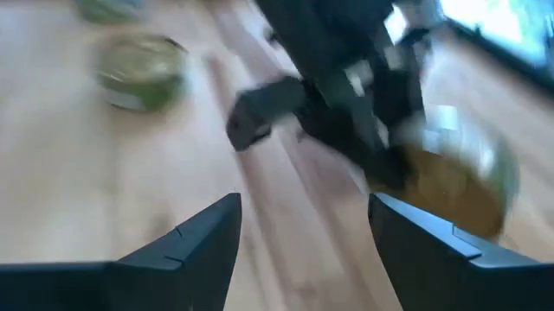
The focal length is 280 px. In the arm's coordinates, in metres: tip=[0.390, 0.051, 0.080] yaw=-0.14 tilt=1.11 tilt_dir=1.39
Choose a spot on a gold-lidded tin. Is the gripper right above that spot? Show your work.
Gold-lidded tin: pixel (141, 57)
Going straight down, the gripper lands at: (287, 283)
Offset right in the image ≈ -0.142 m
Offset up in the image ≈ 0.189 m
Image right, in the arm's axes = (cos(yaw), sin(yaw)) = (cos(-0.14), sin(-0.14)) = (0.990, -0.140)
Image up, in the arm's axes = (-sin(yaw), cos(yaw)) = (0.140, 0.990)
Move = offset right × image right + offset up × image up = -0.142 × (0.990, -0.140) + 0.189 × (0.140, 0.990) = (-0.114, 0.207) m
New position = tip + move = (0.390, 0.051) + (-0.114, 0.207) = (0.276, 0.258) m
Length of the move = √((-0.114)² + 0.207²) = 0.236 m
Lined up (within 0.02 m)? 0.236 ≥ 0.02, so no
